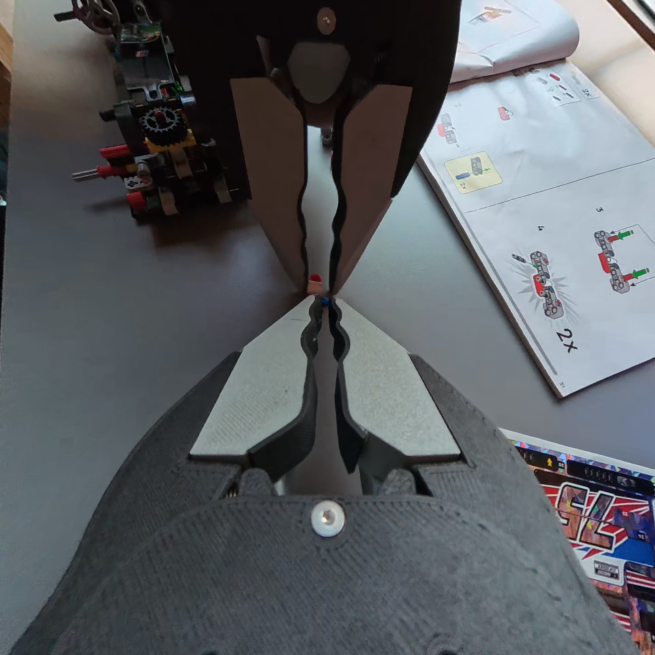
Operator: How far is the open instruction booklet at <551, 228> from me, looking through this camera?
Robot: 0.200 m
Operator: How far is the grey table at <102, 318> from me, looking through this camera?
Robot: 0.162 m
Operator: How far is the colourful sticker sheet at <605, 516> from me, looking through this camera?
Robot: 0.147 m
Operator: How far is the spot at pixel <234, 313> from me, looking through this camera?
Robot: 0.169 m
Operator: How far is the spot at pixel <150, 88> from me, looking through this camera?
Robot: 0.145 m
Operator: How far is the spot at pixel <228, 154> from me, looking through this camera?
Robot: 0.110 m
